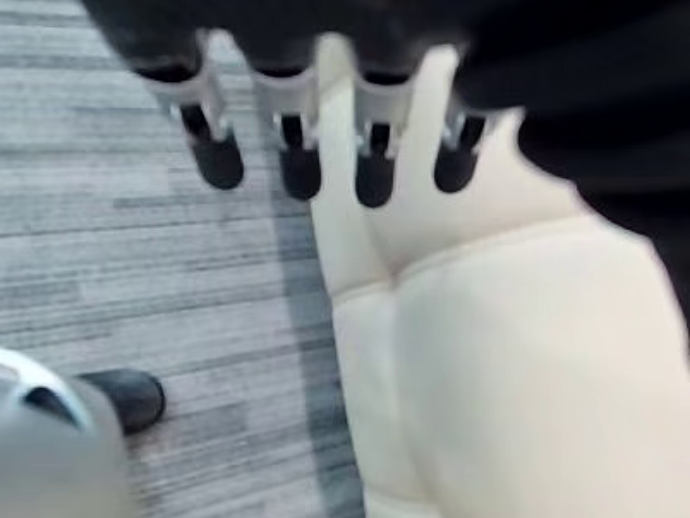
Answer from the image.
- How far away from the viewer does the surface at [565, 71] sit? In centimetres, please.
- ~6.8 cm
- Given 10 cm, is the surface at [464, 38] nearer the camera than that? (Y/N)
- Y
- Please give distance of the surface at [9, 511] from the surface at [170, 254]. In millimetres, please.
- ~397 mm
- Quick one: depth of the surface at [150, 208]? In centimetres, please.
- ~56.6 cm
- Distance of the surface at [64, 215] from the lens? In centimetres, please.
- ~54.1 cm
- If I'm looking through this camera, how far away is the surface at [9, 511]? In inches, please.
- ~7.1 in
